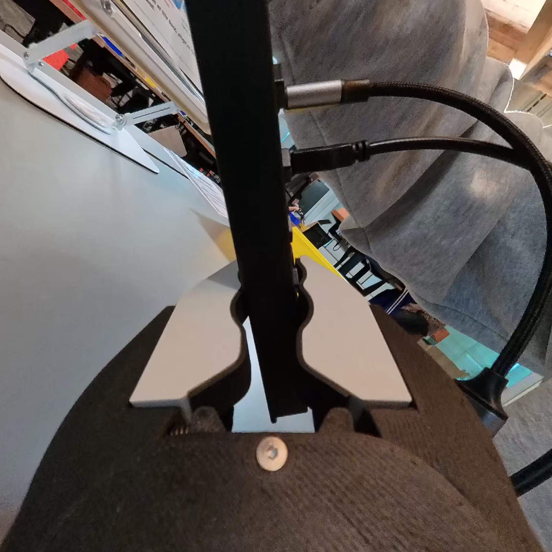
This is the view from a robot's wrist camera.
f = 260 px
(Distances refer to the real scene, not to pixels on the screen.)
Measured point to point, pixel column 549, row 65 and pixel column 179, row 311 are 399 cm apart.
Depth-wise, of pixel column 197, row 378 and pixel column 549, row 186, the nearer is pixel column 197, row 378.
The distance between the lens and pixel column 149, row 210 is 34 cm.
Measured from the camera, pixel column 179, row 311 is 9 cm away.
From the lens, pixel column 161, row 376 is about 7 cm away.
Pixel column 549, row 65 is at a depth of 243 cm.
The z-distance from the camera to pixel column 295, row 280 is 11 cm.
